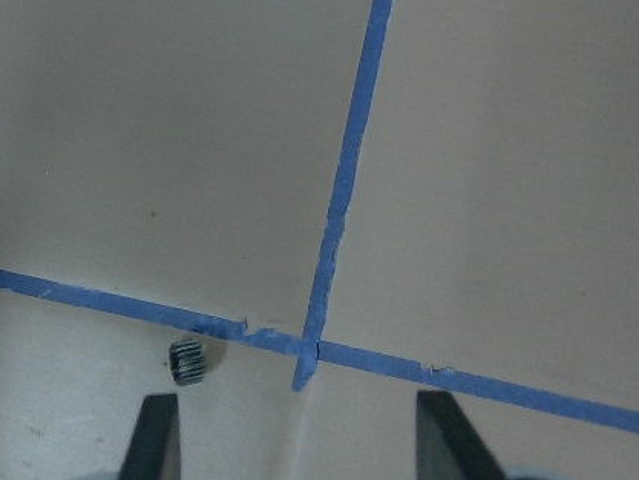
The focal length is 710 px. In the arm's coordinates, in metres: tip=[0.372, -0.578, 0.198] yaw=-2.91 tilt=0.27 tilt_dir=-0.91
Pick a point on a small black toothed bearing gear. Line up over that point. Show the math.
Small black toothed bearing gear: at (187, 362)
Going straight down, the gripper lands at: (316, 342)
Gap right in the image ≈ -0.065 m
Gap up in the image ≈ -0.009 m
Image right, in the arm's axes = (cos(yaw), sin(yaw)) = (cos(-2.91), sin(-2.91)) = (-0.973, -0.230)
Image up, in the arm's axes = (-sin(yaw), cos(yaw)) = (0.230, -0.973)
Move = gap right × image right + gap up × image up = -0.065 × (-0.973, -0.230) + (-0.009) × (0.230, -0.973) = (0.061, 0.024) m
Goal = tip + move = (0.372, -0.578) + (0.061, 0.024) = (0.433, -0.554) m
Distance to move = √(0.061² + 0.024²) = 0.066 m
Lined up already (within 0.02 m)? 0.066 ≥ 0.02, so no
